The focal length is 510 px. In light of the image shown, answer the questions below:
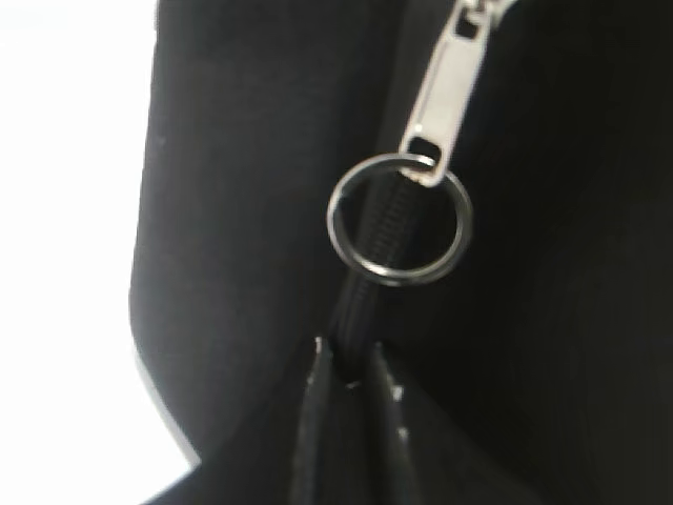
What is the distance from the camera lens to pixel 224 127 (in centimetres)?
13.5

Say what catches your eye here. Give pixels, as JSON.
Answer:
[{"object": "zipper", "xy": [437, 116]}]

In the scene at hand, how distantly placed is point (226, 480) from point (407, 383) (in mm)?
40

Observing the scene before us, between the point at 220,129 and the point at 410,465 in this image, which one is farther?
the point at 220,129

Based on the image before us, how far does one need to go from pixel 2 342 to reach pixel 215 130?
0.374 ft

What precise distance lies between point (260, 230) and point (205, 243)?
0.02 m

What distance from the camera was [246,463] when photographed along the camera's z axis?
0.229 feet

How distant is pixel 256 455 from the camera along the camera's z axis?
0.07 metres

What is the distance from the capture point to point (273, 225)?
0.14 metres

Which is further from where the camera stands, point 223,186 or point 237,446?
point 223,186

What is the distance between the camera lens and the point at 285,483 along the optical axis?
65mm

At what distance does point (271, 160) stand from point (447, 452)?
86mm

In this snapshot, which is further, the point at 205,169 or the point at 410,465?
the point at 205,169

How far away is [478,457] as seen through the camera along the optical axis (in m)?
0.07

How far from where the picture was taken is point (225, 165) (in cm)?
13.9

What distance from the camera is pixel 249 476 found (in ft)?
0.22

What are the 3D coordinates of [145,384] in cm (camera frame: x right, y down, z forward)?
(-6.6, 5.0, 17.6)

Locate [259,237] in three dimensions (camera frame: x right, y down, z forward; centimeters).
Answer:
(-2.2, 0.0, 14.3)
